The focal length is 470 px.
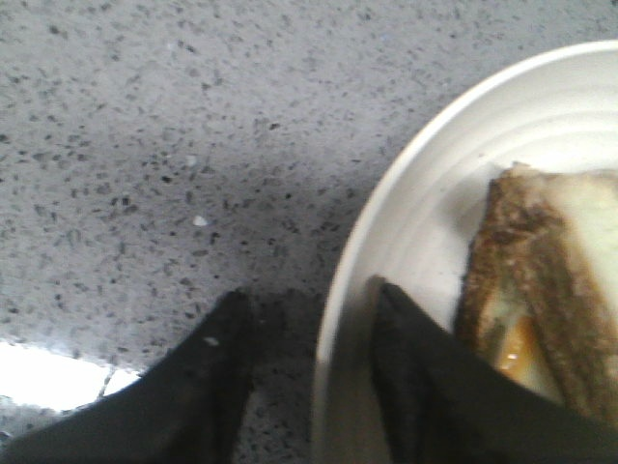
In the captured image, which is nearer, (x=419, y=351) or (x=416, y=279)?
(x=419, y=351)

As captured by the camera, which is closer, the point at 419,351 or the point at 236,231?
the point at 419,351

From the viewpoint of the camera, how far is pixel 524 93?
130 millimetres

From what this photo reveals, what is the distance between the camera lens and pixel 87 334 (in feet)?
0.395

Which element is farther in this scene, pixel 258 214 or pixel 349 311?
pixel 258 214

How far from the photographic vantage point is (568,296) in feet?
0.315

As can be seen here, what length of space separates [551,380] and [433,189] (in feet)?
0.178

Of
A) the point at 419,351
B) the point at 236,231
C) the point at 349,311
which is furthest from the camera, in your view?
the point at 236,231

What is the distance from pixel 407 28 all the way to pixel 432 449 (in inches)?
4.89

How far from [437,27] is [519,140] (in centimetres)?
4.6

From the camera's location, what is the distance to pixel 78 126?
130 millimetres

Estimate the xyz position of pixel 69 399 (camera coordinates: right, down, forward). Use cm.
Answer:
(-5.9, 4.6, 11.7)

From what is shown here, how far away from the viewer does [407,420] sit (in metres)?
0.088

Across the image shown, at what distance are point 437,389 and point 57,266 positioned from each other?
9.9 centimetres

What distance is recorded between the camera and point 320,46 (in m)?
0.147

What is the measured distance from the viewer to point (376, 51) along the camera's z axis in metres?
0.150

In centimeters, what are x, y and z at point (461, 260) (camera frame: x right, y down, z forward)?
(4.3, 1.4, 13.6)

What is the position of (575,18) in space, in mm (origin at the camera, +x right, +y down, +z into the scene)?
(92, -66, 165)

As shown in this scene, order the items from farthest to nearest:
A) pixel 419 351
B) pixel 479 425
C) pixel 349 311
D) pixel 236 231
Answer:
pixel 236 231 > pixel 349 311 > pixel 419 351 > pixel 479 425

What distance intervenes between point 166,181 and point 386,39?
0.082 meters

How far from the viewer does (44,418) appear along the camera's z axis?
0.379 ft

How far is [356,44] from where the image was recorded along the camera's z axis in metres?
0.149

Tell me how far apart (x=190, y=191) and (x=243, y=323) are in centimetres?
4.4
